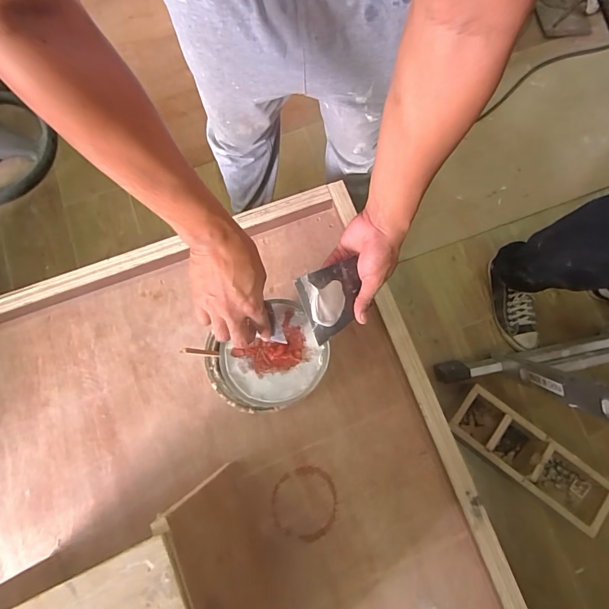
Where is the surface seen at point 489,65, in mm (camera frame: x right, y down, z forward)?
(145, -187, 289)

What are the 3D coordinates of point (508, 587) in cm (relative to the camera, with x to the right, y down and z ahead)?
(33.1, 45.7, 61.4)

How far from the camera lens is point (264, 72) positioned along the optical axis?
0.585 metres

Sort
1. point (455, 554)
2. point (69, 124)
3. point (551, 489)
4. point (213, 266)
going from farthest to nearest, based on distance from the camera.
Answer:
1. point (551, 489)
2. point (455, 554)
3. point (213, 266)
4. point (69, 124)

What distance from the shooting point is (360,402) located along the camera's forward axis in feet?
2.455

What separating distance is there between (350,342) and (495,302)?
1.835ft

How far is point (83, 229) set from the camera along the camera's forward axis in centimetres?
125.2

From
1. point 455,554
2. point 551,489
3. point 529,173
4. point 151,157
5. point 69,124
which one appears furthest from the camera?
point 529,173

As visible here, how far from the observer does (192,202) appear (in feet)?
1.336

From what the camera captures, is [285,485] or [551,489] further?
[551,489]

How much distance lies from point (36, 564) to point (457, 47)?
3.058ft

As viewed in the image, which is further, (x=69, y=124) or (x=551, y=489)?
(x=551, y=489)

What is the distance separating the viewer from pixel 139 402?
29.86 inches

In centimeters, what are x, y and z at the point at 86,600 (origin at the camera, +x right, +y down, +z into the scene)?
(-21.4, 29.4, 40.8)

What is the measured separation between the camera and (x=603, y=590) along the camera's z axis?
0.923 metres

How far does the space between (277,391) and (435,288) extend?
2.429ft

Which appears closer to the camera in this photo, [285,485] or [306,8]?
[306,8]

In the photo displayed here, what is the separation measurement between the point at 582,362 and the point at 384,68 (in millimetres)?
811

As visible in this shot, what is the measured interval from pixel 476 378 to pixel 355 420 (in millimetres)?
473

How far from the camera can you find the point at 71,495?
2.395 ft

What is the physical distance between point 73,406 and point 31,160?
920 millimetres

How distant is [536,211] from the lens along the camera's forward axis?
3.644 feet

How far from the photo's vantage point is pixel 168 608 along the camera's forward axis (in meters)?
0.401
